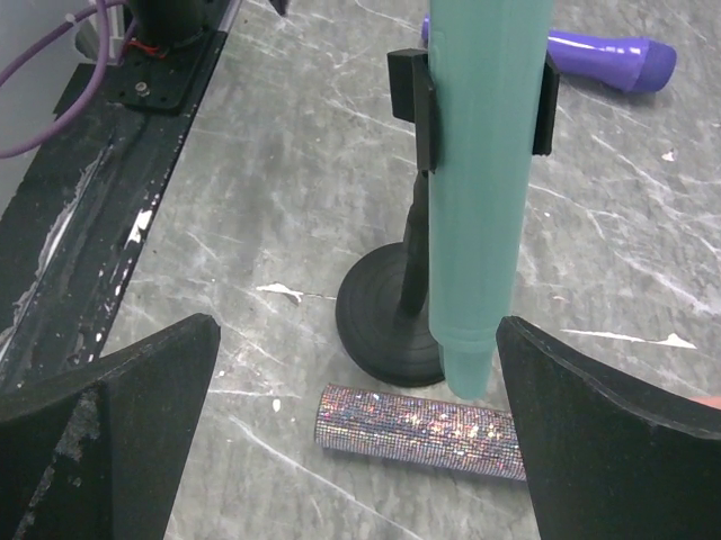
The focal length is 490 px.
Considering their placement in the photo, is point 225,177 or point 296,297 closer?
point 296,297

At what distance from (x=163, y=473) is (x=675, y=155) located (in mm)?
482

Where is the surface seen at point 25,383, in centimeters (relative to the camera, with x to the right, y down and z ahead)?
(-23.5, 7.9, 34.6)

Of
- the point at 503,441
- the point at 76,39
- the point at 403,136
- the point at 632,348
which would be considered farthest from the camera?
the point at 76,39

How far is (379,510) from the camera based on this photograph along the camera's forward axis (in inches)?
12.21

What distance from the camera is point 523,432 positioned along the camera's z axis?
125 mm

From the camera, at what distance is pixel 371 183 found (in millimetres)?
419

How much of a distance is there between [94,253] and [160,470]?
32.5 cm

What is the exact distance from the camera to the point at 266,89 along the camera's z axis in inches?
18.46

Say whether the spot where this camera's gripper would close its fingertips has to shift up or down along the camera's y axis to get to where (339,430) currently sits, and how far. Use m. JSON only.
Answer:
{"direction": "down", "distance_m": 0.080}

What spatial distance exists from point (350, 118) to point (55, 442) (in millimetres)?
411

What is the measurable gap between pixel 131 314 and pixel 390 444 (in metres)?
0.216

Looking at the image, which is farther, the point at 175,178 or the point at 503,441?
the point at 175,178

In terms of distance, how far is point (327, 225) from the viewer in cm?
40.2

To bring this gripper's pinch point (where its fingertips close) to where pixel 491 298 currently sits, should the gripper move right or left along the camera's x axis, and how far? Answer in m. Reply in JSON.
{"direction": "right", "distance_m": 0.049}

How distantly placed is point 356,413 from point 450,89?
0.216 metres

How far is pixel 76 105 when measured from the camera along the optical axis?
0.406m

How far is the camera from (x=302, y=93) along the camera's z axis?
46.6cm

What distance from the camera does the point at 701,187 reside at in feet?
1.367

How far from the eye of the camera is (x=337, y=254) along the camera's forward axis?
0.390 metres

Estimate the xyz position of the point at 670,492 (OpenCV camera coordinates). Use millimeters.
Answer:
(41, 29, 62)

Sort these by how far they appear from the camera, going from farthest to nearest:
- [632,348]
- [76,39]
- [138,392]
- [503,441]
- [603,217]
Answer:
1. [76,39]
2. [603,217]
3. [632,348]
4. [503,441]
5. [138,392]

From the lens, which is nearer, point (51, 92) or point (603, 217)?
point (603, 217)

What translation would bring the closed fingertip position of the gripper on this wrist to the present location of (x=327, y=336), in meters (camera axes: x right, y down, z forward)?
(-0.022, 0.031, 0.211)

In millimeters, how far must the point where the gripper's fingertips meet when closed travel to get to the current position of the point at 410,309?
203

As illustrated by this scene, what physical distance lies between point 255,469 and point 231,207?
0.207 meters

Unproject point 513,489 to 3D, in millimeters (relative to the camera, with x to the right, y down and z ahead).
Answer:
(99, 143, 314)
